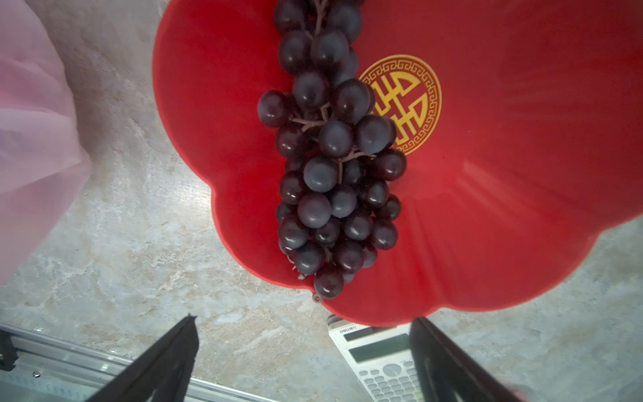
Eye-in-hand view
<question>Depth reading at the spot at pixel (76, 280)?</question>
<answer>241 mm</answer>
<question>distance from camera to the spot at pixel (561, 191)?</question>
<answer>131 mm</answer>
<question>How far away does the red plate near (504, 174) sit from the point where this was shot?</question>
<answer>147 mm</answer>
<question>How far into the scene is the spot at pixel (92, 91), counting from the camera?</question>
<answer>162 mm</answer>
<question>camera to the spot at pixel (436, 50) distance pls</question>
<answer>134 mm</answer>
